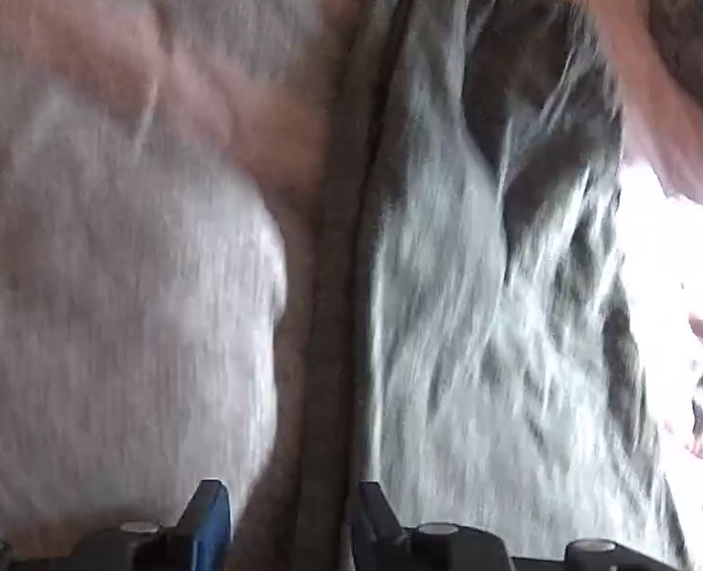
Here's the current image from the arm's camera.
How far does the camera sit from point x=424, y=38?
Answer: 29.1 centimeters
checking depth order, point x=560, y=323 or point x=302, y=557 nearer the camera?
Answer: Point x=302, y=557
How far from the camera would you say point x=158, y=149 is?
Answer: 20.2 centimeters
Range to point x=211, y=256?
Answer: 19.9 centimeters
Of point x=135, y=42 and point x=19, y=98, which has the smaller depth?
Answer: Point x=19, y=98
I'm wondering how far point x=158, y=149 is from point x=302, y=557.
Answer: 12.5 centimeters
